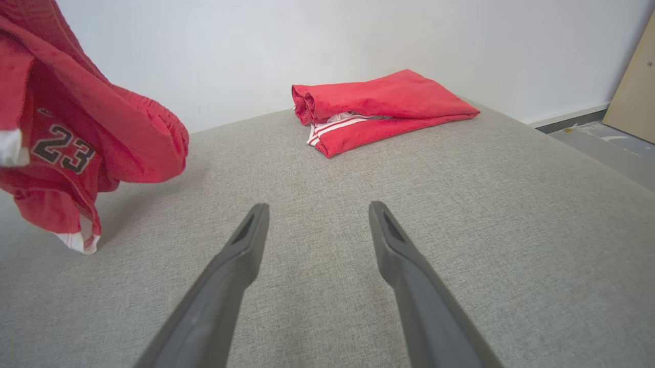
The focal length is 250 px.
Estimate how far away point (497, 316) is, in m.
0.141
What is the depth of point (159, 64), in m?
0.499
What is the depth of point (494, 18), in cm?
57.8
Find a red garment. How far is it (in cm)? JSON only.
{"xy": [396, 104], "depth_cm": 29.5}
